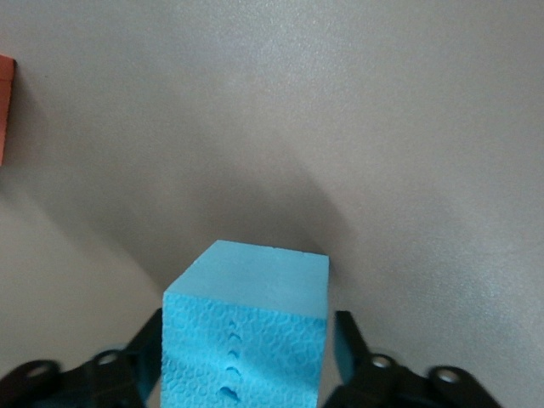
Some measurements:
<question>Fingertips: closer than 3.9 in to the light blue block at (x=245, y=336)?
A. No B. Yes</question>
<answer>B.</answer>
